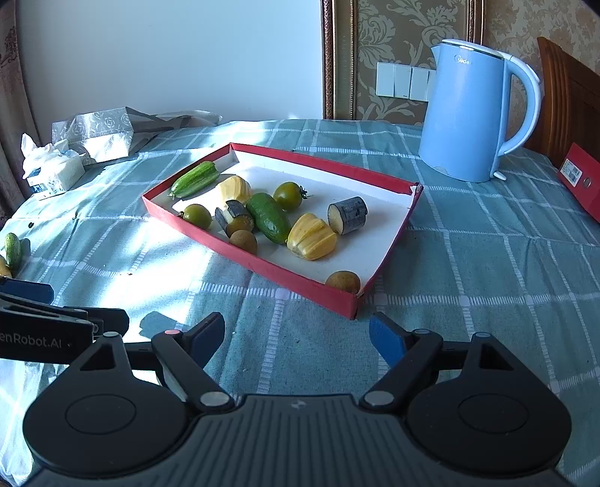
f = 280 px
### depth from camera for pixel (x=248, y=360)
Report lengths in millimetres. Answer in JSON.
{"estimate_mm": 210}

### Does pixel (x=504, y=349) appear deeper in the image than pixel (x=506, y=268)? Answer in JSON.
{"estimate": false}

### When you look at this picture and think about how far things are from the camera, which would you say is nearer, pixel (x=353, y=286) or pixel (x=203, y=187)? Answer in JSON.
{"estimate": "pixel (x=353, y=286)"}

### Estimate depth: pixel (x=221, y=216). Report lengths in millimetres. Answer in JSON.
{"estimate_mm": 296}

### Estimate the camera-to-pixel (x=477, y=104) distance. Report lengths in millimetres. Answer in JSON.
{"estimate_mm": 325}

